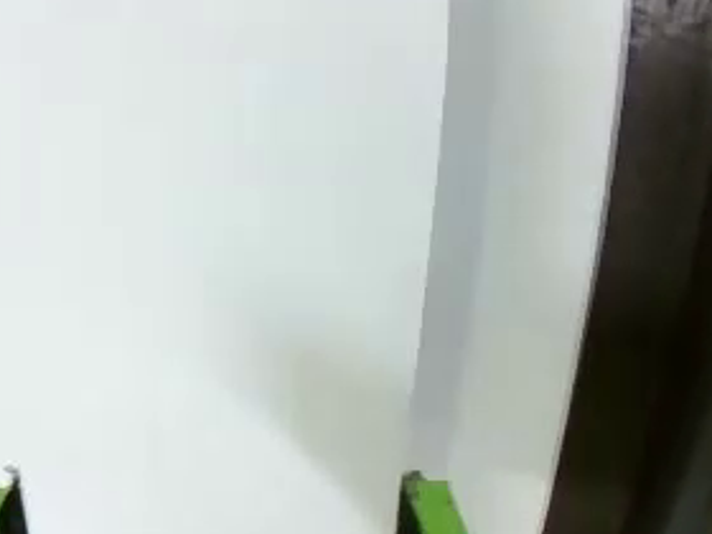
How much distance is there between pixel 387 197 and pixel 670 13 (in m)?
0.07

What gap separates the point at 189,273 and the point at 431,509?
0.339 feet

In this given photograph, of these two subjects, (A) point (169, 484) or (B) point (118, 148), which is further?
(A) point (169, 484)

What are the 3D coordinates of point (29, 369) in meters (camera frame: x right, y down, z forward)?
(-0.096, 0.031, 0.258)

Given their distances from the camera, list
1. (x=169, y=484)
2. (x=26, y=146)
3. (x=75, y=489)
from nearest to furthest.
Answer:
(x=26, y=146), (x=169, y=484), (x=75, y=489)

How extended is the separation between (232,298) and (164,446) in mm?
56

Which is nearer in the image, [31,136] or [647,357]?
[647,357]

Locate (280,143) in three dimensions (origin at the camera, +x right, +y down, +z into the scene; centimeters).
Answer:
(-1.5, -2.5, 18.8)

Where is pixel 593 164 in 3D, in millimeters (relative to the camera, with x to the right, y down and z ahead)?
(42, -18, 158)

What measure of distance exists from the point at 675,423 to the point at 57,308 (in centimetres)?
16.2

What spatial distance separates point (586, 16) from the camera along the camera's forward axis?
149 millimetres

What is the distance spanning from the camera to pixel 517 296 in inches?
6.87

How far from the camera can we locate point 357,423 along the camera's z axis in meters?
0.20

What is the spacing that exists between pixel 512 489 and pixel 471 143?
74 millimetres

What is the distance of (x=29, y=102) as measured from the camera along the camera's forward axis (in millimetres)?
219

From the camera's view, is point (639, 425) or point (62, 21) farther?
point (62, 21)

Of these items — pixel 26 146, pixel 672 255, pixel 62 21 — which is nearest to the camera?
pixel 672 255

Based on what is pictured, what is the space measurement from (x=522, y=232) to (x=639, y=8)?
47 mm

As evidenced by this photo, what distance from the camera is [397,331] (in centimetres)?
19.1

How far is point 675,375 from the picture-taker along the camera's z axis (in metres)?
0.16

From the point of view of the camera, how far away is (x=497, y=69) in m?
0.16

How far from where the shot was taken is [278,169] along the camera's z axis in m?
0.19

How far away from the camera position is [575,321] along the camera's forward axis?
171 millimetres
